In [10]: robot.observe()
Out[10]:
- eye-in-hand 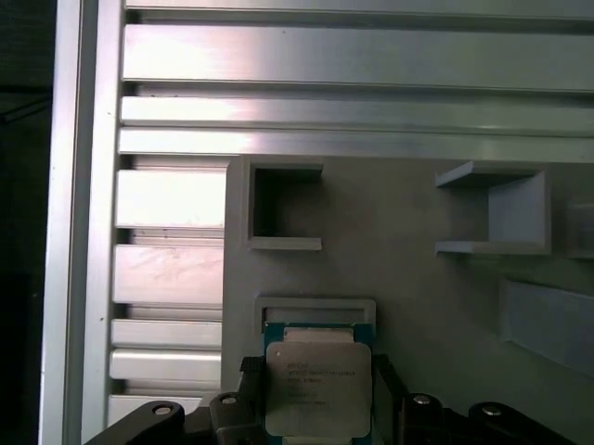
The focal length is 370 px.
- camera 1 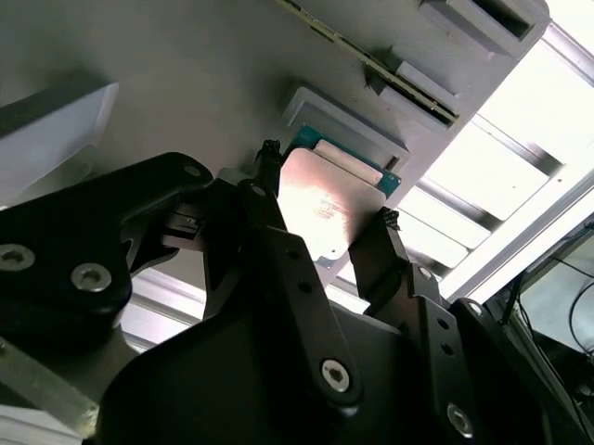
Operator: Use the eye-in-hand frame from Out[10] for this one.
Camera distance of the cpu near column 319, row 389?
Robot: 14.6 centimeters
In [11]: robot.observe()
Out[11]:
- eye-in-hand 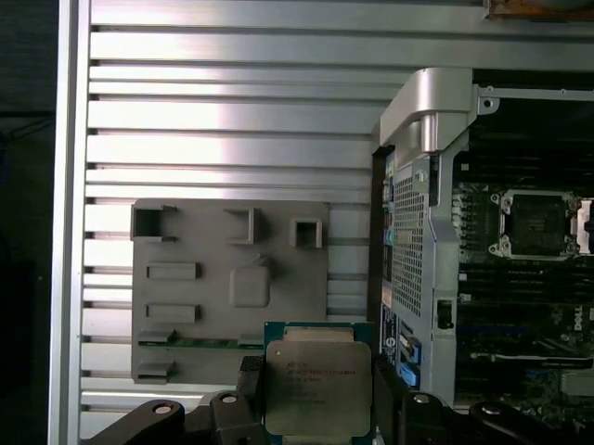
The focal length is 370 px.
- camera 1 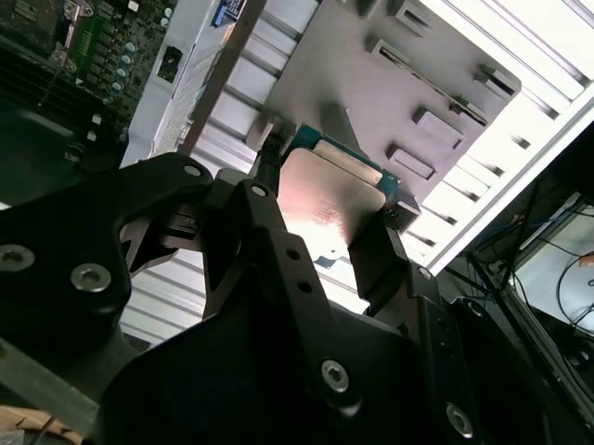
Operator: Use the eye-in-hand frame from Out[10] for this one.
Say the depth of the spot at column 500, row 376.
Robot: 18.6 centimeters
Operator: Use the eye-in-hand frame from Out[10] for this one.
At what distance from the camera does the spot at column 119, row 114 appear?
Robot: 19.9 centimeters
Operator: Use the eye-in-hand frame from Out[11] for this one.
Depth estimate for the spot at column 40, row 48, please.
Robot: 127.7 centimeters
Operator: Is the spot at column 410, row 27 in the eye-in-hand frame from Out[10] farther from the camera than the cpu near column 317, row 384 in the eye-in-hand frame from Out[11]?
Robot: yes
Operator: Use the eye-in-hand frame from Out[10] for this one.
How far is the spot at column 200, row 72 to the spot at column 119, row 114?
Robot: 4.9 centimeters
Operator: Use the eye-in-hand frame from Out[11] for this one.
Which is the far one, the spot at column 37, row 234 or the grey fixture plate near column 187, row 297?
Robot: the spot at column 37, row 234
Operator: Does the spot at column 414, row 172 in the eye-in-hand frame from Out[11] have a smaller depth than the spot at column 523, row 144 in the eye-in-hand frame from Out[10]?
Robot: no
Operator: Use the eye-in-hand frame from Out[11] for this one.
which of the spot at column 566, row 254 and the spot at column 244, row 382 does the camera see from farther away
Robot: the spot at column 566, row 254
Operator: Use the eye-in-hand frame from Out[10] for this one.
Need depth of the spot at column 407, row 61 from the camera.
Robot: 19.8 centimeters
